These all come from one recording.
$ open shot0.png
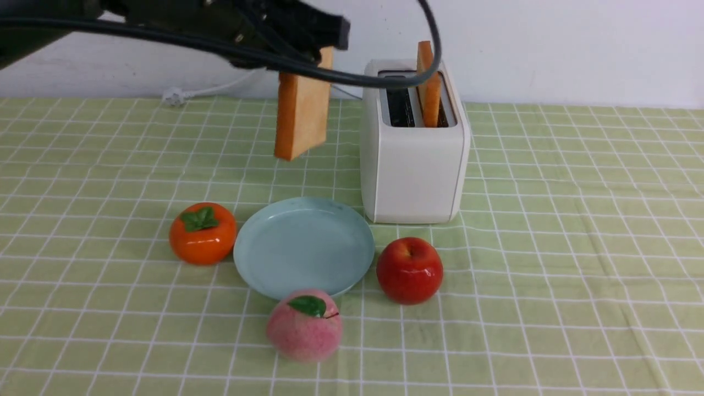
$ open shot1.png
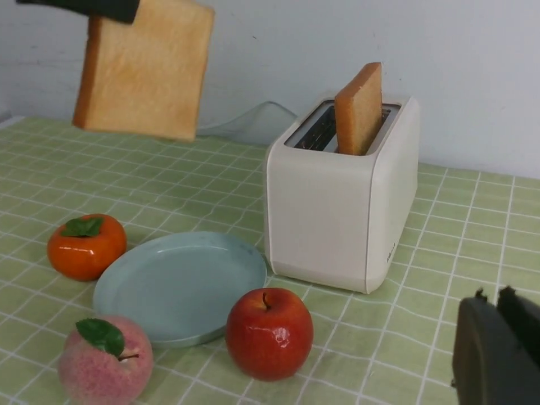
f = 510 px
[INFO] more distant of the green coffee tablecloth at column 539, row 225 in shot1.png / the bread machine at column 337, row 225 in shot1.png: green coffee tablecloth
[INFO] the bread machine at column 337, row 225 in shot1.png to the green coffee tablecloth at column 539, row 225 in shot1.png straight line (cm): 31.3
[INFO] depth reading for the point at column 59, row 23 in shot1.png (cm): 97.8
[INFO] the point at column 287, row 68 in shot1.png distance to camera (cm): 81.0
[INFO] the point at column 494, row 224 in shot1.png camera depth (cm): 64.2
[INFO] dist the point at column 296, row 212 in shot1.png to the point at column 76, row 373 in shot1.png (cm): 23.4
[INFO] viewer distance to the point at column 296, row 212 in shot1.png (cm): 49.6
